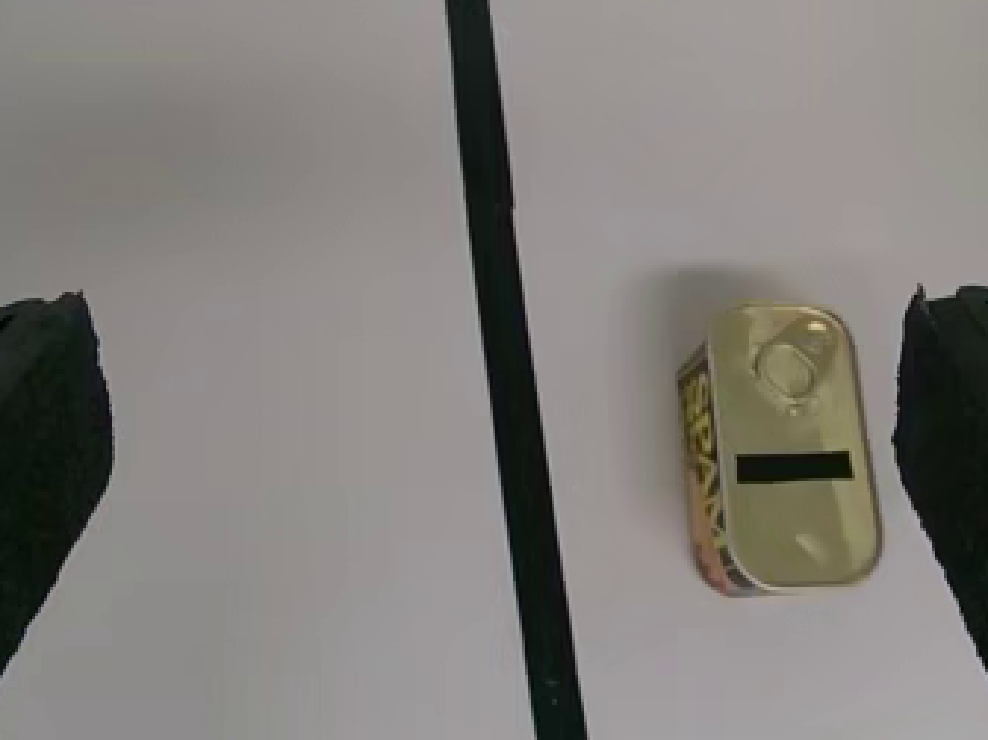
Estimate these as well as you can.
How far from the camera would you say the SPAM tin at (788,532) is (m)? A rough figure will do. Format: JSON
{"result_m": 0.39}
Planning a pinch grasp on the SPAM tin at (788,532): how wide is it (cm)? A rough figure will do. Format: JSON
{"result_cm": 6}
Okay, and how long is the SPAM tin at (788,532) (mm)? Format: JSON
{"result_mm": 99}
